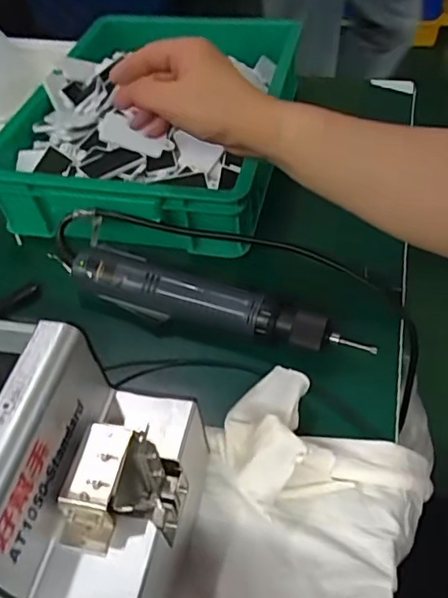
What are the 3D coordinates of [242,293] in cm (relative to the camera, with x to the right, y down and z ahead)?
(1.5, -0.4, 44.1)

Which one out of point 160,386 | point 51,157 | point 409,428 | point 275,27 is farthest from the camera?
point 409,428

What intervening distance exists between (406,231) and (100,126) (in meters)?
0.307

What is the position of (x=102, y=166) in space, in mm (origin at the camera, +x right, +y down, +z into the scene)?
(-114, -125, 520)

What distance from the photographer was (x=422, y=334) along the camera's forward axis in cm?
120.9

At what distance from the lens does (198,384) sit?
44.5cm

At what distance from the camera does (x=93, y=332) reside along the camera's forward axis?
1.596 ft

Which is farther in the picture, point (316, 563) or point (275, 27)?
point (275, 27)

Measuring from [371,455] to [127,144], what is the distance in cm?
35.3

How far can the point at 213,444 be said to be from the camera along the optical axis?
15.35 inches

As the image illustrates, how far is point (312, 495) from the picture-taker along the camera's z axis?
364mm

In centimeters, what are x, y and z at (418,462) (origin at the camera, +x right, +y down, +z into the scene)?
(13.8, 11.6, 38.3)

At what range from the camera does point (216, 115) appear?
397 mm

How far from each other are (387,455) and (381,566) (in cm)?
7.2

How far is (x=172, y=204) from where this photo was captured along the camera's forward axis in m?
0.475

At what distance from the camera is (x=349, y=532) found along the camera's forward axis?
0.348 metres

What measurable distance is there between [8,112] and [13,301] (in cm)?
30.2

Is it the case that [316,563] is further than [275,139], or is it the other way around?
[275,139]

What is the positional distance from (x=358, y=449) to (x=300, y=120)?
0.774 feet

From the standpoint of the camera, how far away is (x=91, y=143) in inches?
20.91

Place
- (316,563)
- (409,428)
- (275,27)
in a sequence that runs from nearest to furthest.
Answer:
(316,563) < (275,27) < (409,428)

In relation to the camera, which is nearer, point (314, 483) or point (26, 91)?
point (314, 483)

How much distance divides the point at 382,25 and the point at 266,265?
38.11 inches
